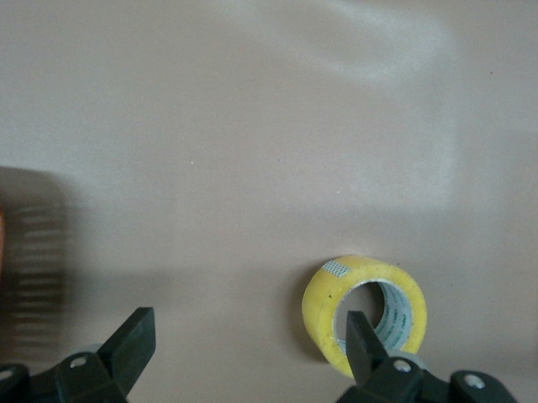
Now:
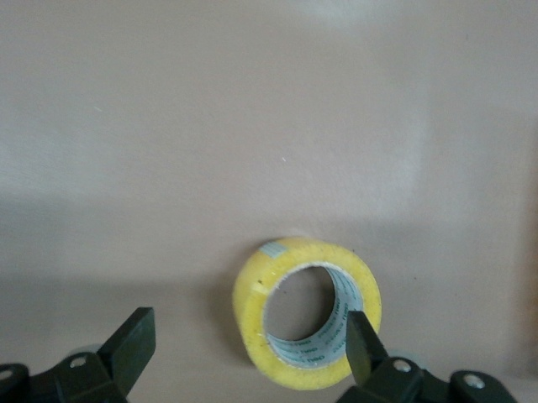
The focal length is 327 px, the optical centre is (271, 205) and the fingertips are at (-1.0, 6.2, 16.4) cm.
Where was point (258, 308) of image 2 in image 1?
[329, 317]
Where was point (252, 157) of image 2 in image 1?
[313, 192]
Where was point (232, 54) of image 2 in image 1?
[293, 108]
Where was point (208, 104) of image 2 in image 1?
[276, 152]
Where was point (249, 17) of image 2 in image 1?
[306, 76]
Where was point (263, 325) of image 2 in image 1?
[333, 330]
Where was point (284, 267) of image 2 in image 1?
[348, 284]
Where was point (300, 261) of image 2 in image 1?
[360, 278]
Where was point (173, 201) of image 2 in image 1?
[252, 231]
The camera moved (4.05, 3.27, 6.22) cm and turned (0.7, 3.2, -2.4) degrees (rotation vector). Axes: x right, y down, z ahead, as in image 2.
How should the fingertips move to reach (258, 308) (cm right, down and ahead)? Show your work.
Match in image 1: (329, 317)
Lens distortion: small
Corrected for the turn = (329, 317) rotated by (-0.7, -3.2, 2.4) degrees = (306, 323)
Parallax in x = 306 - 258 = 48 px
Pixels from centre = 306 - 271 = 35 px
Depth = (focal length * move right - pixels from centre * move ahead) / parallax = (327 * 4.05 - 35 * 6.22) / 48 = (1324.35 - 217.7) / 48 = 1106.65 / 48 = 23.1 cm
Right of the camera = (x - centre x) * depth / focal length = (258 - 271) * 23.1 / 327 = -0.9 cm
Down from the camera = (y - centre y) * depth / focal length = (308 - 205) * 23.1 / 327 = 7.3 cm
Offset = (right, down, depth) - fingertips = (-0.9, 7.3, 23.1) - (-1.0, 6.2, 16.4) = (0.1, 1.1, 6.7) cm
Would closing now pinch that exact spot? no
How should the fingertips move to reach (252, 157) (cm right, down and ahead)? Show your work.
Match in image 1: (313, 192)
Lens distortion: small
Corrected for the turn = (313, 192) rotated by (-0.7, -3.2, 2.4) degrees = (295, 197)
Parallax in x = 295 - 252 = 43 px
Pixels from centre = 295 - 271 = 24 px
Depth = (focal length * move right - pixels from centre * move ahead) / parallax = (327 * 4.05 - 24 * 6.22) / 43 = (1324.35 - 149.28) / 43 = 1175.07 / 43 = 27.3 cm
Right of the camera = (x - centre x) * depth / focal length = (252 - 271) * 27.3 / 327 = -1.6 cm
Down from the camera = (y - centre y) * depth / focal length = (157 - 205) * 27.3 / 327 = -4.0 cm
Offset = (right, down, depth) - fingertips = (-1.6, -4.0, 27.3) - (-1.0, 6.2, 16.4) = (-0.6, -10.2, 10.9) cm
Would closing now pinch that exact spot? no
